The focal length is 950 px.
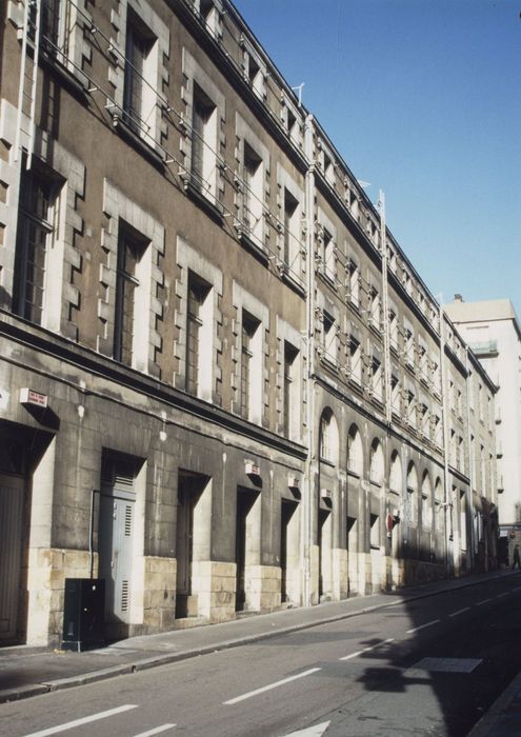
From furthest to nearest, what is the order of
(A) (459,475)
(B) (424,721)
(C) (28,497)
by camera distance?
1. (A) (459,475)
2. (C) (28,497)
3. (B) (424,721)

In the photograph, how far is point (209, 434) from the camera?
23.0m

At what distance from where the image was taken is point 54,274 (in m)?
17.4

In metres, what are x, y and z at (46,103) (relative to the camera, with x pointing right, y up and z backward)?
(-3.93, 4.87, -17.47)

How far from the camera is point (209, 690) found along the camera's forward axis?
12258mm

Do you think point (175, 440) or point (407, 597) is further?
point (407, 597)

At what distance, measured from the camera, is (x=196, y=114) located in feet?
80.6

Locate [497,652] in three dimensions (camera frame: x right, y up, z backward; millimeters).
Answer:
(4038, -4837, -16203)

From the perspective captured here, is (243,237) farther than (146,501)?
Yes

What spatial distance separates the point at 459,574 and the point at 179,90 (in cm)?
4054

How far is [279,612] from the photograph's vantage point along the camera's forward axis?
1041 inches

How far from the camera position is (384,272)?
43.4m

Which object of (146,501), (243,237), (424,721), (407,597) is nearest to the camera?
(424,721)

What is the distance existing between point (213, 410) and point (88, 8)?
373 inches

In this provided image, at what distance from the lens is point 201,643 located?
1764 cm

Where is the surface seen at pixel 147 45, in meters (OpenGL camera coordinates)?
(-2.61, 7.46, -21.98)

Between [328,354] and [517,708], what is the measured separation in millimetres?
24140

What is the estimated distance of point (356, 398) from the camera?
3731 centimetres

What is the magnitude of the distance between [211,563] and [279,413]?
6836 millimetres

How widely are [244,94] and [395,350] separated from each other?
67.9 ft

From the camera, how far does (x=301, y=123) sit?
3278cm

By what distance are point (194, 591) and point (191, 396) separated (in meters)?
4.65

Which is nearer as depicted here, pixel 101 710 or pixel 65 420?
pixel 101 710
